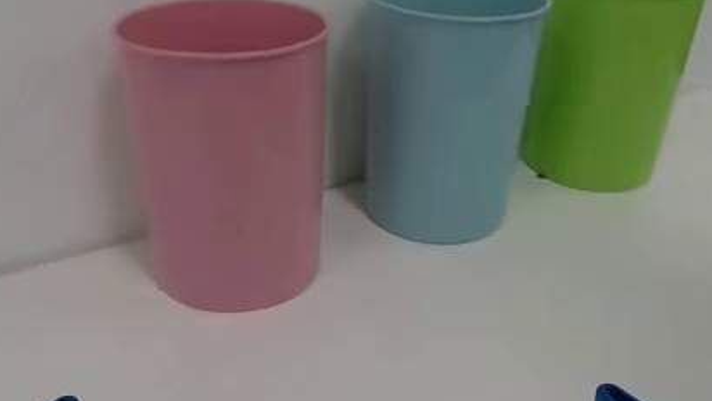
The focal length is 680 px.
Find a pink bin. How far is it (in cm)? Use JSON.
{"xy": [227, 125], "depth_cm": 48.3}
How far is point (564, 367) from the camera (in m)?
0.523
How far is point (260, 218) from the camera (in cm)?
53.2
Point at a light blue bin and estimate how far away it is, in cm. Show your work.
Position in the image: (450, 87)
Endpoints: (368, 93), (520, 124)
Apparent size = √((520 - 368)² + (124 - 93)²) = 155 px
True size ≈ 14.5 cm
Depth = focal length × true size / apparent size = 680 × 14.5 / 155 = 63.6 cm
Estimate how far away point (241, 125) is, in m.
0.485
